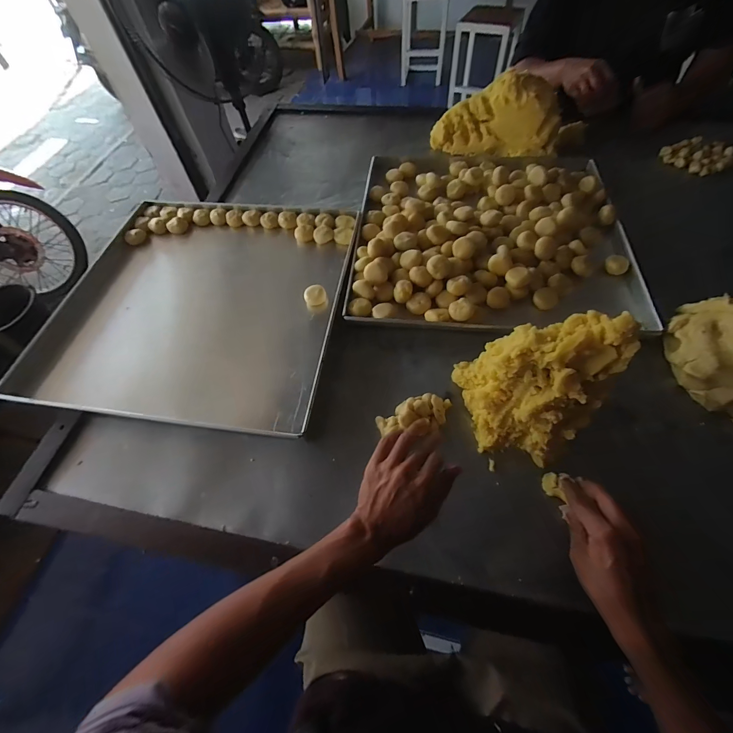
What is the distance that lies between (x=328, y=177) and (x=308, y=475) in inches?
29.67

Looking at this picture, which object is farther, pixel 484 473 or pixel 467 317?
pixel 467 317

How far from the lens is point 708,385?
0.49m

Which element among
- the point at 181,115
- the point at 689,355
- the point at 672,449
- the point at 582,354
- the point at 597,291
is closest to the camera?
the point at 582,354

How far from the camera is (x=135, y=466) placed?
516 millimetres

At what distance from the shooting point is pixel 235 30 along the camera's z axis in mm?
1852

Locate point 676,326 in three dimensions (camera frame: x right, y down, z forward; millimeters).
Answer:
(477, -61, 538)

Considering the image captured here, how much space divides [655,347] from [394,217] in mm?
505

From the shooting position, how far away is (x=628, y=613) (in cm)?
33.3

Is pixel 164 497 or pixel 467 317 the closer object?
pixel 164 497

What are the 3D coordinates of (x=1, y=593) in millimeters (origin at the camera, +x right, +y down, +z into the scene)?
(-1332, 828, 1269)

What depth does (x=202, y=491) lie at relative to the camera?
0.49 m

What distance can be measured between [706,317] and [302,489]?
656 mm

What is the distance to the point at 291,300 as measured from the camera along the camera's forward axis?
0.83 m

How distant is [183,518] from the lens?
0.47 meters

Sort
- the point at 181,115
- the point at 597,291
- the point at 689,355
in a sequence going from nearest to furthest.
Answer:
1. the point at 689,355
2. the point at 597,291
3. the point at 181,115

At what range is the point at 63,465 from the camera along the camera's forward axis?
20.19 inches

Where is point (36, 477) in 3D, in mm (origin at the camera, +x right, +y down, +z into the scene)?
(-473, 158, 498)

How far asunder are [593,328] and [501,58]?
2.50m

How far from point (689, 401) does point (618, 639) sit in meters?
0.35

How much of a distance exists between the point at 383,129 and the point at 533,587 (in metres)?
1.09

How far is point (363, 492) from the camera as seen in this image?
1.307ft

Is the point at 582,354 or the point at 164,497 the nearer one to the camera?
the point at 582,354
